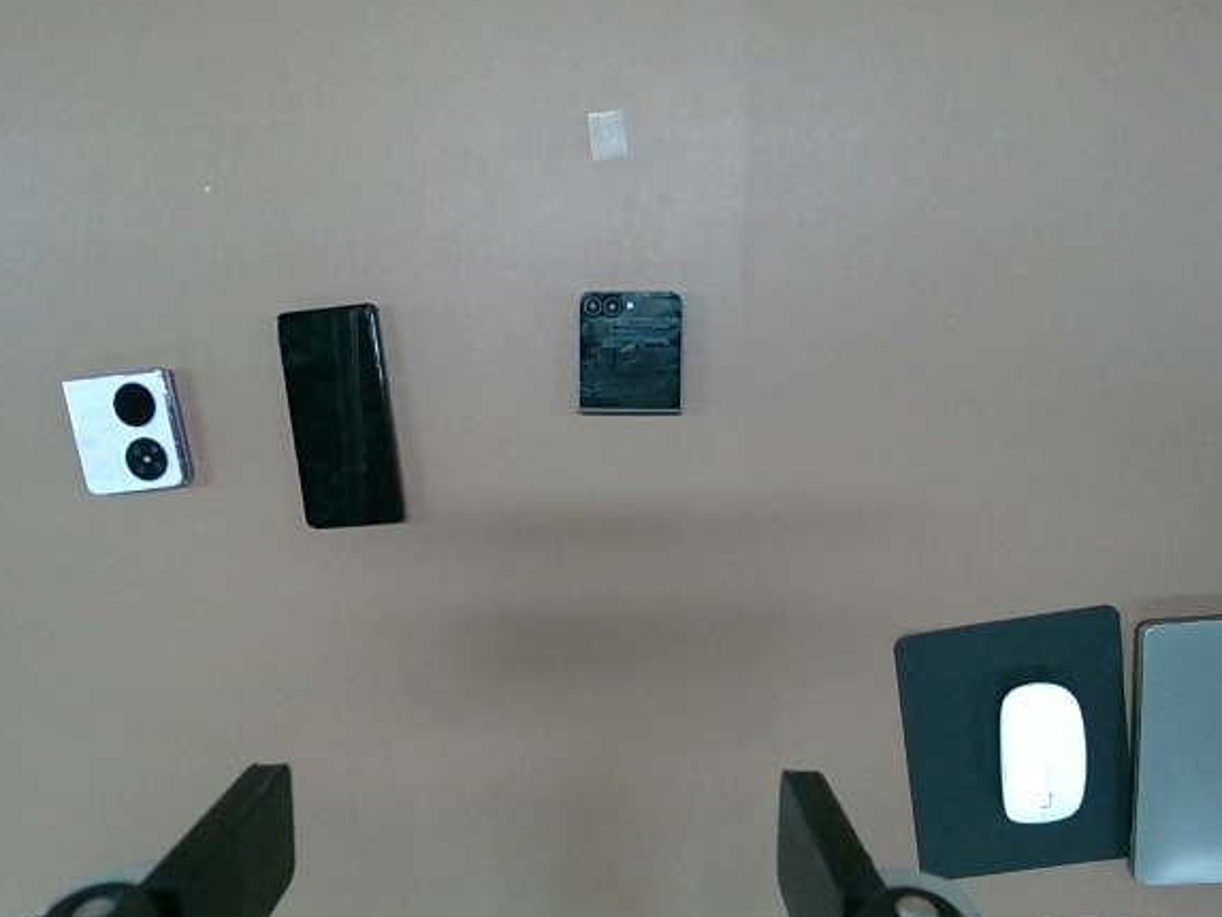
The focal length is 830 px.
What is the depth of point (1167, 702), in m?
0.59
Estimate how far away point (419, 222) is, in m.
0.57
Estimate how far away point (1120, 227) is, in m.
0.54
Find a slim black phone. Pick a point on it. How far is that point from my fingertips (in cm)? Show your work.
Where the fingertips would meet: at (539, 789), depth ~ 16.4 cm
Slim black phone: at (331, 344), depth ~ 57.6 cm
Ahead = object depth - fingertip depth = 57.6 - 16.4 = 41.2 cm
Right of the fingertips ~ -17.1 cm
Down from the fingertips ~ -15.5 cm
Straight-line distance = sqrt(ahead**2 + right**2 + down**2) = sqrt(41.2**2 + (-17.1)**2 + (-15.5)**2) = 47.2 cm
